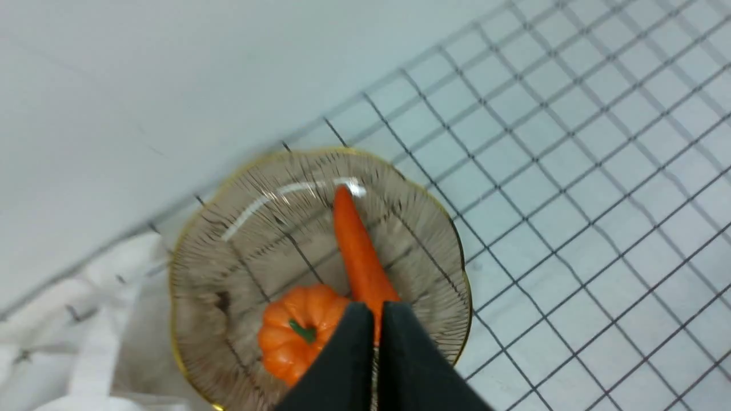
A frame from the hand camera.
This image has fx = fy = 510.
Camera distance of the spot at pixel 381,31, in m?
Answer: 0.44 m
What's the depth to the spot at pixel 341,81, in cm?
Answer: 47 cm
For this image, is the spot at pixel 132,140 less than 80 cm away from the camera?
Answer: yes
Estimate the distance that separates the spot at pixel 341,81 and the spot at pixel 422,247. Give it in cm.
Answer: 17 cm
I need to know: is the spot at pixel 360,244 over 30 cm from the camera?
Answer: yes
